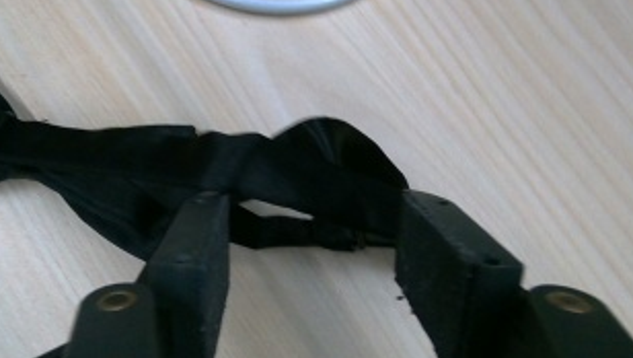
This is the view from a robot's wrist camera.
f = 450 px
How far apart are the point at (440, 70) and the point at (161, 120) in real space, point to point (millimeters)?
~112mm
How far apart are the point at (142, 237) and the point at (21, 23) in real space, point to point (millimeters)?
~93mm
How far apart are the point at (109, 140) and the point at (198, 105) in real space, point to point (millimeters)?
~39mm
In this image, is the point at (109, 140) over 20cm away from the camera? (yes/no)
no
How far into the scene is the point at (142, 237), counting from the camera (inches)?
~5.2in
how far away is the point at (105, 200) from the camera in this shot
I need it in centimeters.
~13.1cm
